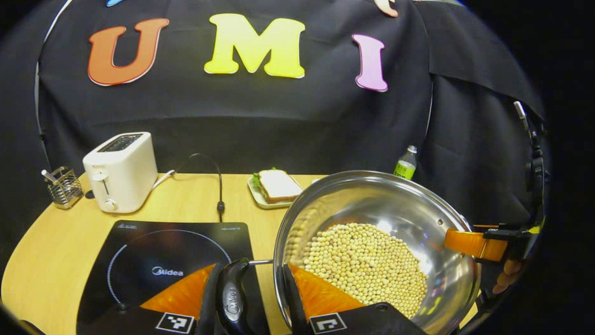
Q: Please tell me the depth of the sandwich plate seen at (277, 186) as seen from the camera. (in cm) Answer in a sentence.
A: Measured from the camera, the sandwich plate seen at (277, 186) is 51.5 centimeters away.
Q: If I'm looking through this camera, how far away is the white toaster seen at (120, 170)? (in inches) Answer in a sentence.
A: The estimated depth of the white toaster seen at (120, 170) from the camera is 11.3 inches.
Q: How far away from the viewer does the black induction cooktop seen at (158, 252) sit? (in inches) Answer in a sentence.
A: The camera is separated from the black induction cooktop seen at (158, 252) by 8.8 inches.
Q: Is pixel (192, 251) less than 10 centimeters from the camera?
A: No.
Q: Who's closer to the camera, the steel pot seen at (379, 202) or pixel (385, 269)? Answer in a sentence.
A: Of the two, the steel pot seen at (379, 202) and pixel (385, 269), the one nearest the camera is pixel (385, 269).
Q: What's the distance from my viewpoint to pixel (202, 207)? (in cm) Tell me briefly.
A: The distance from the camera to pixel (202, 207) is 42.5 centimeters.
